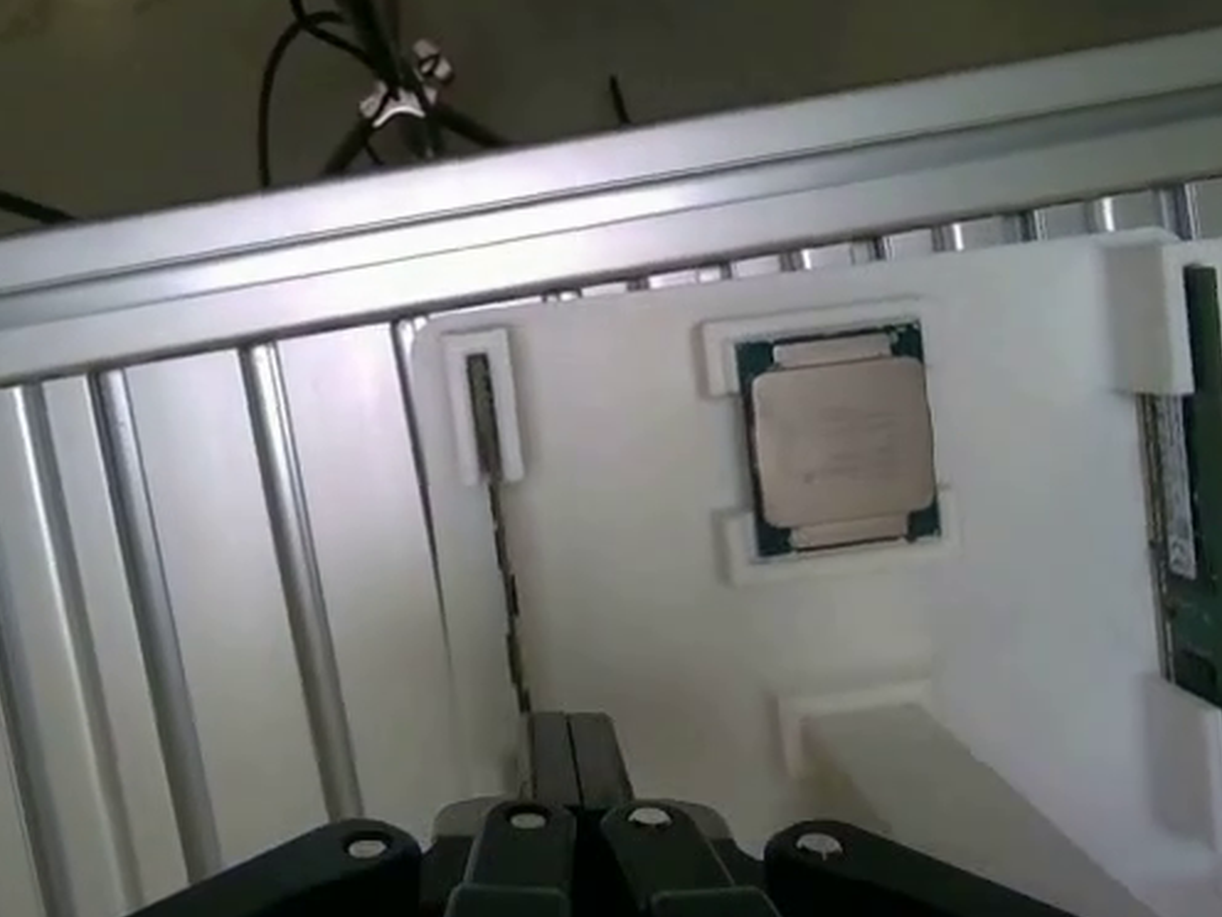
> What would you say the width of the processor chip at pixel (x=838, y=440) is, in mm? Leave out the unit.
43
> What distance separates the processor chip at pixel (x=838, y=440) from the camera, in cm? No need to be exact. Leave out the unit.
23
